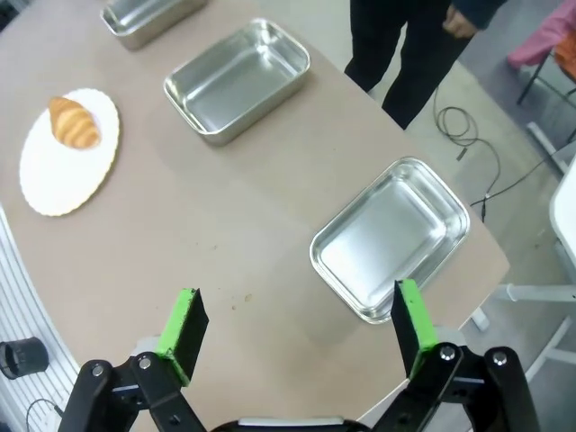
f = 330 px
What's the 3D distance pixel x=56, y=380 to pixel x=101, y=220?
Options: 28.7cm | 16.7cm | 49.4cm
28.7cm
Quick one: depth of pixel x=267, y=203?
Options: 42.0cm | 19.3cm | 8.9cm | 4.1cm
42.0cm
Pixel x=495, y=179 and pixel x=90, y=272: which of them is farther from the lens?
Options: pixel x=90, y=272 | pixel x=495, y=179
pixel x=495, y=179
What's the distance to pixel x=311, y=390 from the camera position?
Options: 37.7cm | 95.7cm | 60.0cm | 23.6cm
37.7cm
